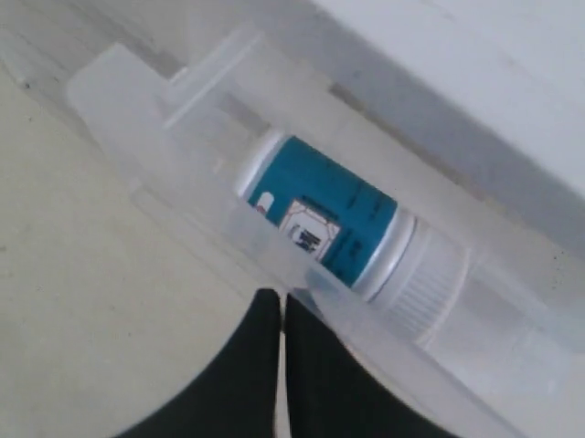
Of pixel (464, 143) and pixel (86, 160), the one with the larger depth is pixel (86, 160).
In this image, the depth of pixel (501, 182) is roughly 0.102 m.
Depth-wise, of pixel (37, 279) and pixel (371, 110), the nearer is pixel (371, 110).
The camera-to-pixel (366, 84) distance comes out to 0.106 m.
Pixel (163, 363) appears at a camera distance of 0.281 m.
